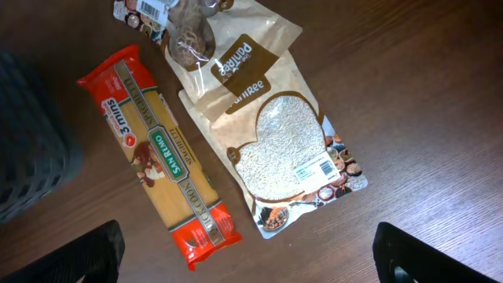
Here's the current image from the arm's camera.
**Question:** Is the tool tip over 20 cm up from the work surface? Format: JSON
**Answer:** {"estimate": true}

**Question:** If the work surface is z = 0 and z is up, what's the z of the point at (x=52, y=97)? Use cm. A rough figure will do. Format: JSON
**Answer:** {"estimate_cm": 0}

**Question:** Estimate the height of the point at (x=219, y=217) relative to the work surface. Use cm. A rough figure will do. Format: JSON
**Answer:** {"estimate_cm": 2}

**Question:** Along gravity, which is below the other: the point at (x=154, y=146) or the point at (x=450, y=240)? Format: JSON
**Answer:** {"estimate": "point at (x=450, y=240)"}

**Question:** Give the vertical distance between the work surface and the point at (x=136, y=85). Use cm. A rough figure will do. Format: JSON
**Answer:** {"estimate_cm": 3}

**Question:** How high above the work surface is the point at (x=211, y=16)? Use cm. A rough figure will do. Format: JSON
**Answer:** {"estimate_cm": 3}

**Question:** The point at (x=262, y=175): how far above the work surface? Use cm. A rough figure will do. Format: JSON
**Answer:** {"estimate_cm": 2}

